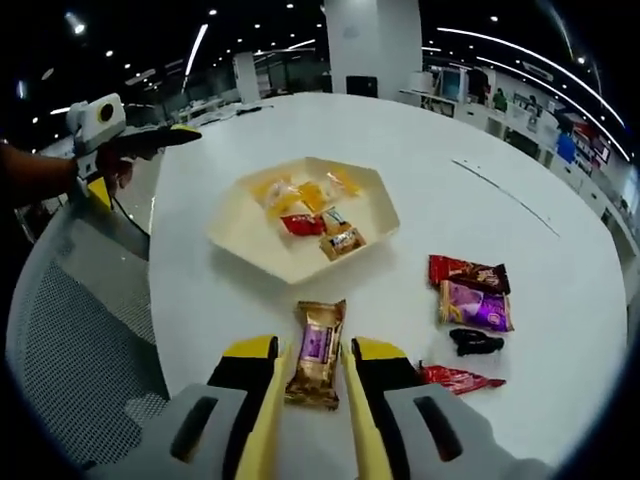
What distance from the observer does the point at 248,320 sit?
16.9cm

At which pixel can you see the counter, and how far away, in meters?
(470,180), 0.308 meters

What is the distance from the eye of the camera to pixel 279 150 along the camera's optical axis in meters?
0.435

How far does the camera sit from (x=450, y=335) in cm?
13.7

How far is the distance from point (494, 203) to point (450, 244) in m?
0.170

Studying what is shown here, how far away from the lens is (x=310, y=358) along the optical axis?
5.08 inches

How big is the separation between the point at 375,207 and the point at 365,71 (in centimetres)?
287.8

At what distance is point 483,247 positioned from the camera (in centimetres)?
19.8

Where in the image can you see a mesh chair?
[70,340]

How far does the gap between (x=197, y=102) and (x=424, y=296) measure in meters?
6.230

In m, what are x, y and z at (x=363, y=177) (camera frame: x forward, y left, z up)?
(0.272, -0.064, 0.093)

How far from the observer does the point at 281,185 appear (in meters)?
0.258

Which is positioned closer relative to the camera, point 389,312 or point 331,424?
point 331,424

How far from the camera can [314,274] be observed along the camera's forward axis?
0.525 feet

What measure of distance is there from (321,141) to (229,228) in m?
0.332

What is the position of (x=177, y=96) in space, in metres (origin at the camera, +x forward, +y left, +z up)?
(3.539, 3.594, 3.871)

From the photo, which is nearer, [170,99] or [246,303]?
[246,303]

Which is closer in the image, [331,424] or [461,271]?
[331,424]

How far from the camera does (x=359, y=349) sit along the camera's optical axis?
93 mm
